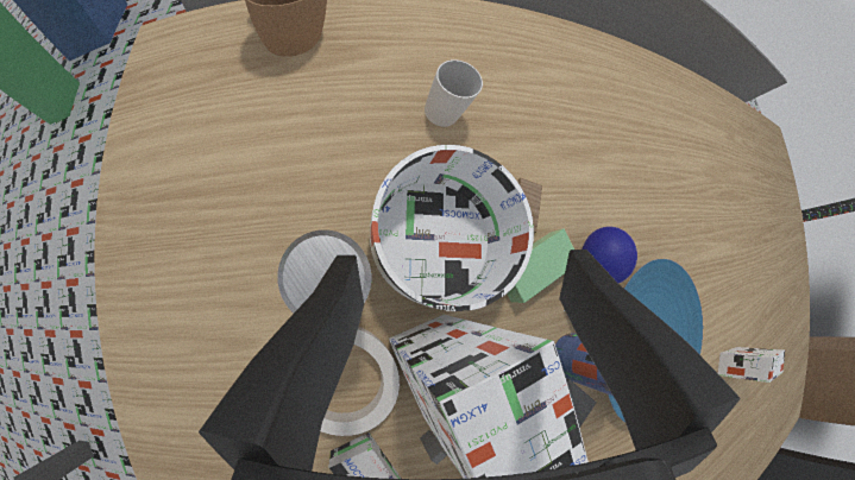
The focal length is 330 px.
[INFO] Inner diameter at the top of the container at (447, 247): 122 millimeters
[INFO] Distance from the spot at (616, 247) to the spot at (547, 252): 76 millimeters
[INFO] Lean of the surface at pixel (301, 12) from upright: 1°
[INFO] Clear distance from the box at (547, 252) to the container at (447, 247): 7 millimeters
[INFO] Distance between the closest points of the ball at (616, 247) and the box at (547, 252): 8 millimeters
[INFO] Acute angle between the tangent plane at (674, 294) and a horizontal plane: 23°
